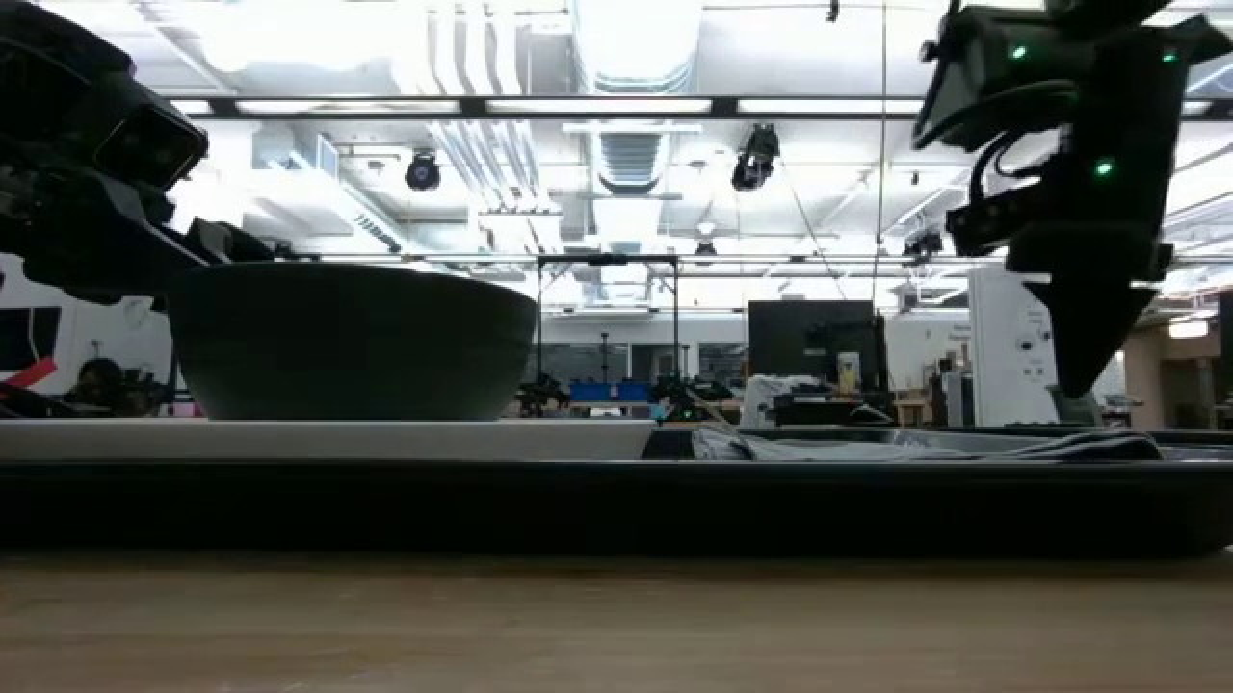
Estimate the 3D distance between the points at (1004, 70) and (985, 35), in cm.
2.2
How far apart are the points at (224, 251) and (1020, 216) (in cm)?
48.9
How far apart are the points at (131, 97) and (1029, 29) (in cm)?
48.8
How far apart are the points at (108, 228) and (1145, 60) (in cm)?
55.0
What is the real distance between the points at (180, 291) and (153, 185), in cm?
10.1
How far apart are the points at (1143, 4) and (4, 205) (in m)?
0.60
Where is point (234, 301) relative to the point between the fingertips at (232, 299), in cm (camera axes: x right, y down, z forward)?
-0.6, 0.0, 1.2
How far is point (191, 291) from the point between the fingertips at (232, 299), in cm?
1.9
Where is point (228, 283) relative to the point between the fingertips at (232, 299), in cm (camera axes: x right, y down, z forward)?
-1.1, -1.0, 1.5
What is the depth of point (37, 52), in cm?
34.8
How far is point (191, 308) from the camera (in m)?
0.35
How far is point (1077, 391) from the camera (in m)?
0.38
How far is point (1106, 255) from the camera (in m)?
0.31
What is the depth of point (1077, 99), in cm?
35.7
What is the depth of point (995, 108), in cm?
35.0
